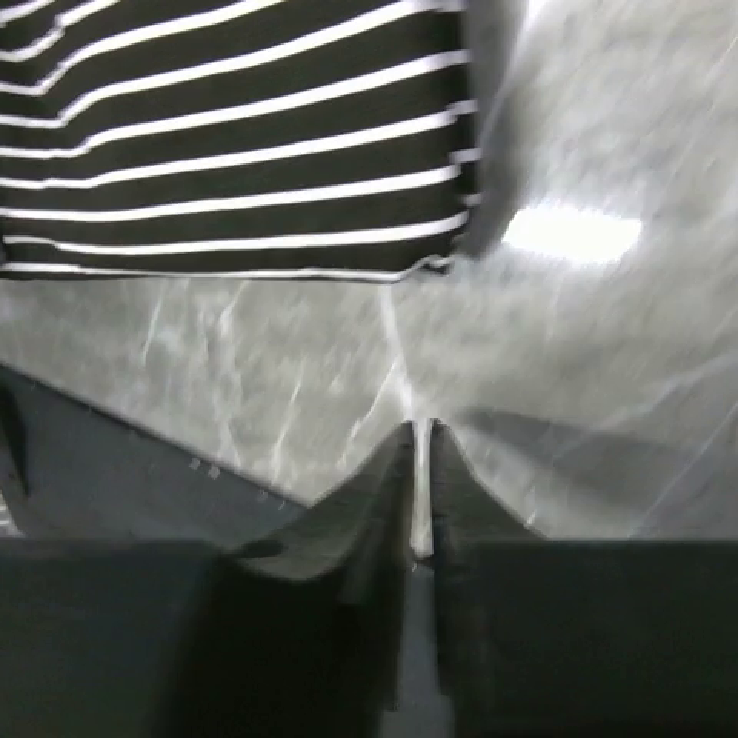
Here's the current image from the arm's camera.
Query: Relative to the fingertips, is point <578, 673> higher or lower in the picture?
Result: Lower
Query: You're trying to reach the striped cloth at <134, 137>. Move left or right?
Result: Left
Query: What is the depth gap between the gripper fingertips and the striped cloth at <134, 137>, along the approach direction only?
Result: Around 3 inches
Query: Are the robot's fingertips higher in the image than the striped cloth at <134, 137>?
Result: No
